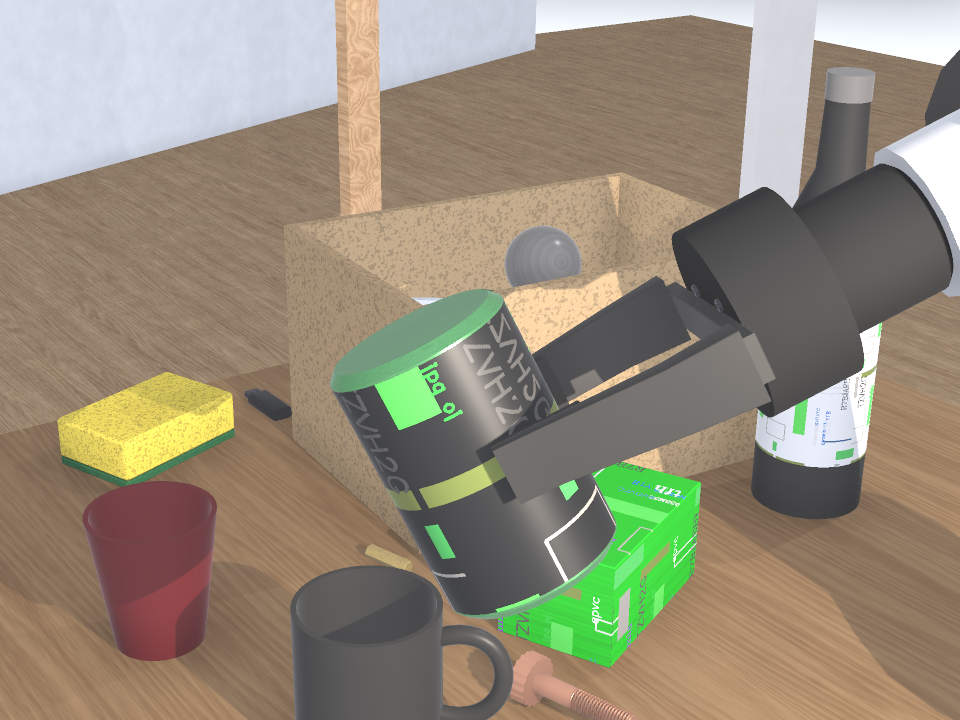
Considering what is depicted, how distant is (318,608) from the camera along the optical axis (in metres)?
0.765

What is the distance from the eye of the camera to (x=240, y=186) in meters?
4.212

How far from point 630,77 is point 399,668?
5194mm

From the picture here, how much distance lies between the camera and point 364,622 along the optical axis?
783 mm

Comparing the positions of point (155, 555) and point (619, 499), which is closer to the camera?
point (155, 555)

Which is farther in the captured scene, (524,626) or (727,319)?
(524,626)

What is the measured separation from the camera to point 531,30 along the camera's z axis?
243.42 inches

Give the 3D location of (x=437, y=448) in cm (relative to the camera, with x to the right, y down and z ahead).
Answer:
(-1.5, 3.2, 52.8)

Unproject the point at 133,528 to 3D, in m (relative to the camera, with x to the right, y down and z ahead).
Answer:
(-0.206, 0.100, 0.861)

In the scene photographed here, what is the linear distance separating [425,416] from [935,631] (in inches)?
18.83

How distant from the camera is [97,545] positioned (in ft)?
2.640

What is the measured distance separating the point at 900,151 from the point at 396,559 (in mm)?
479

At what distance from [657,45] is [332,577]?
5.845 metres

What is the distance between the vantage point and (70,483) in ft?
3.403

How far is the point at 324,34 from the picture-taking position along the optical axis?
16.699ft

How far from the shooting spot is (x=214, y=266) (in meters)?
3.554

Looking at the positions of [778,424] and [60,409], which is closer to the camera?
[778,424]
